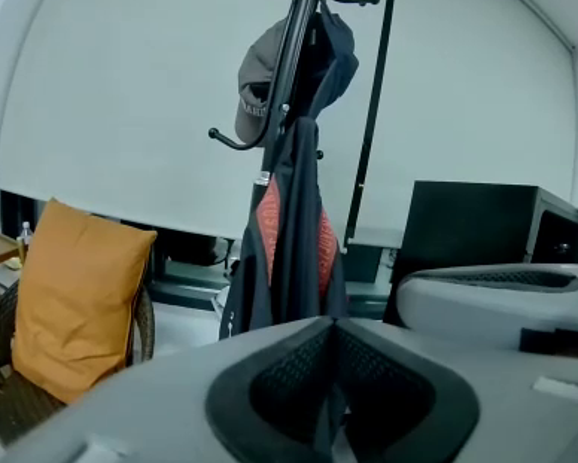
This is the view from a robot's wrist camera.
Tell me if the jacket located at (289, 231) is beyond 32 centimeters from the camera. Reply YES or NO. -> NO
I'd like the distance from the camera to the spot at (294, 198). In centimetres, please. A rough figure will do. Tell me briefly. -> 24 centimeters from the camera.
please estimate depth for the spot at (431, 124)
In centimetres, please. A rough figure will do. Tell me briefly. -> Close to 71 centimeters.
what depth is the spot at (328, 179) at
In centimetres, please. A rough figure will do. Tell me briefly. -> Depth: 76 centimeters.
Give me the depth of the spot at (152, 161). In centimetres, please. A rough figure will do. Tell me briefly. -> About 72 centimeters from the camera.
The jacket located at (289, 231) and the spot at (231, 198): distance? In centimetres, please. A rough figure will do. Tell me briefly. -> 57 centimeters
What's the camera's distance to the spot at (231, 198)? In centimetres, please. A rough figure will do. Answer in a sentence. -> It's roughly 76 centimeters from the lens.
